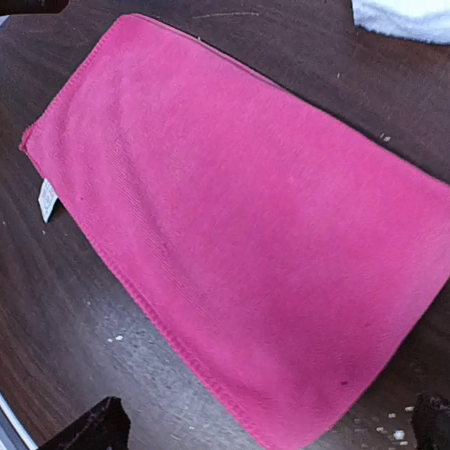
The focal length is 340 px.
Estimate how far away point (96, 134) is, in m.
0.211
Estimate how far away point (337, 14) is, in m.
0.213
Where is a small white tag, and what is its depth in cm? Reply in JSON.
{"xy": [48, 197], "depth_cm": 21.4}
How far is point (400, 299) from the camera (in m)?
0.151
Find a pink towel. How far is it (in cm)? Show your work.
Pixel: (283, 248)
Edge pixels: (150, 317), (317, 110)
Span in the image = √((317 − 150)² + (317 − 110)²) = 266 px
True span ≈ 14.4 cm
Depth = focal length × true span / span in the image = 340 × 14.4 / 266 = 18.4 cm
